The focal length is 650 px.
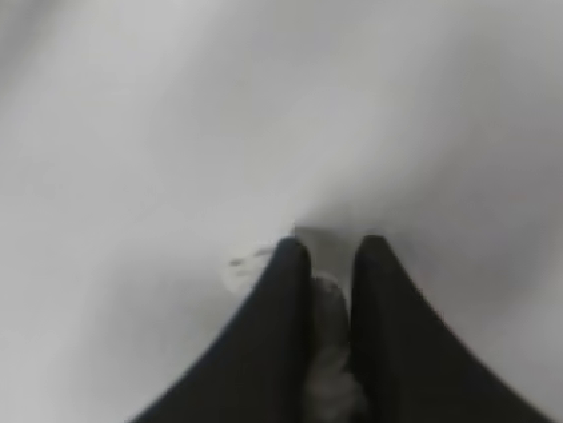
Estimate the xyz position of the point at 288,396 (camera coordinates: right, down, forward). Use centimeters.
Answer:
(0.1, 2.1, 7.6)

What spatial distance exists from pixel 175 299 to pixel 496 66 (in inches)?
3.49

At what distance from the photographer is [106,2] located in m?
0.123

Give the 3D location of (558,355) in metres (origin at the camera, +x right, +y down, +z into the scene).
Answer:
(0.061, 0.032, 0.144)

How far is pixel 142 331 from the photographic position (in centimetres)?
16.2

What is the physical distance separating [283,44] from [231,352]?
0.061 meters

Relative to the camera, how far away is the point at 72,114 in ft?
0.450

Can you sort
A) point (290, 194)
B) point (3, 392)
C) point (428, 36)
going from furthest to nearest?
point (3, 392) > point (290, 194) > point (428, 36)

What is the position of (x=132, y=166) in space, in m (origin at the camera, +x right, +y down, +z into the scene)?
(-0.031, -0.010, 0.141)

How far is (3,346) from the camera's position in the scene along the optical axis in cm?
17.2

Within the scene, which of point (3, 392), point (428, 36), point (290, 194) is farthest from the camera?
point (3, 392)

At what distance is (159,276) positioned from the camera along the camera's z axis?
154 mm

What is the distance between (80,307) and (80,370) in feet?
0.063

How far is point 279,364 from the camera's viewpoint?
3.20 inches

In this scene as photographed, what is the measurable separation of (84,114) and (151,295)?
45 millimetres

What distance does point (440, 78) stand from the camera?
11.9 cm

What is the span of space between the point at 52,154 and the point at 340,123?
2.44 inches

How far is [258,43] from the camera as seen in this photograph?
0.400 feet

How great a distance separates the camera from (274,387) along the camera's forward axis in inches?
3.02

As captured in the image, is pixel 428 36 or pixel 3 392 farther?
pixel 3 392

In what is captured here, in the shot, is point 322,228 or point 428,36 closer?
point 428,36

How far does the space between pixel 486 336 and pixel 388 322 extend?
65mm

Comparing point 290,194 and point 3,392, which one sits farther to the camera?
point 3,392
